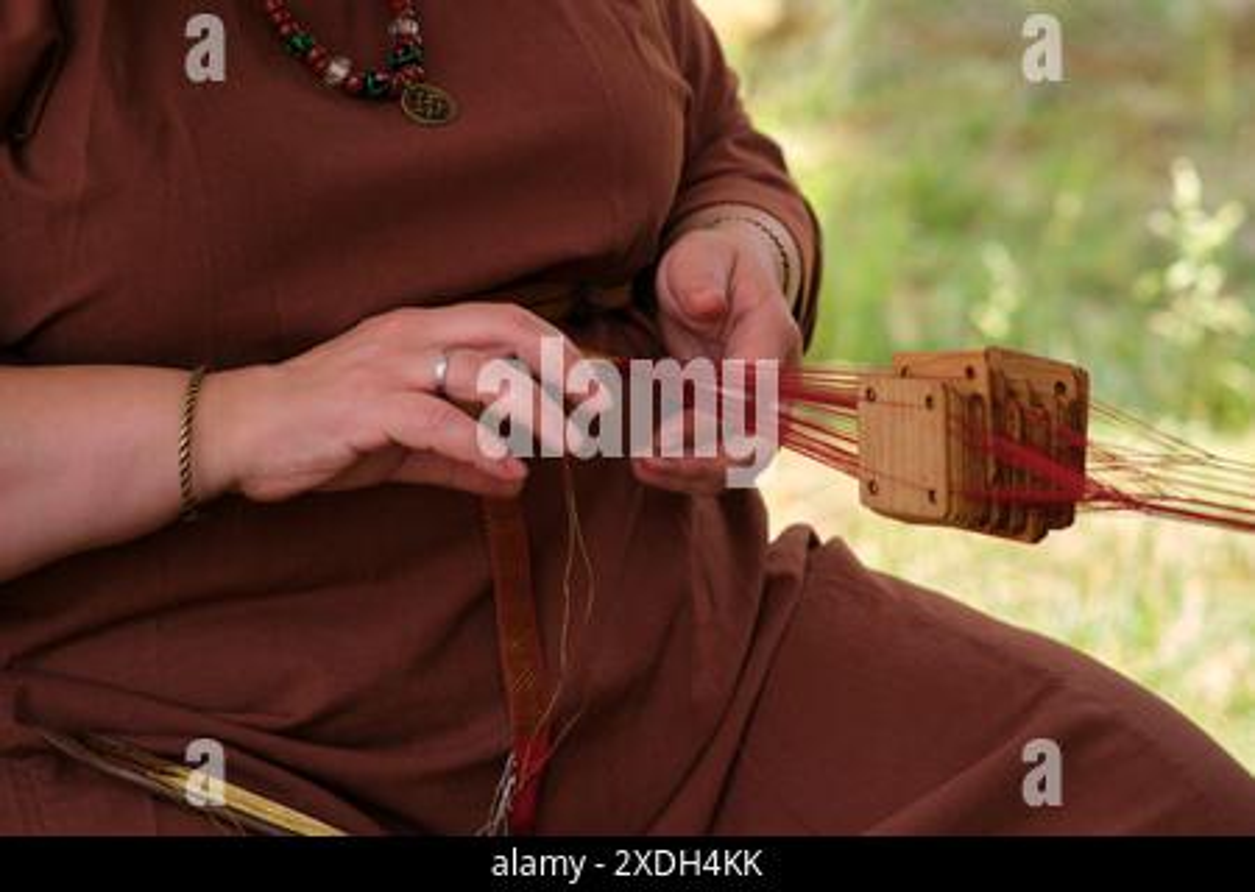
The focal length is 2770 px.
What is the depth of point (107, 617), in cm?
115.5
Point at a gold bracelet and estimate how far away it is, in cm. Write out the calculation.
Location: (188, 447)
Opposite edges: (185, 519), (193, 372)
Apparent size = √((193 - 185)² + (519 - 372)²) = 147 px
Actual size ≈ 6.0 cm
Distance = focal length · actual size / apparent size = 2770 · 6.0 / 147 = 113.1 cm
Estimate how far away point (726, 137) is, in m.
1.424
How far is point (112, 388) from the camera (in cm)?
110.4
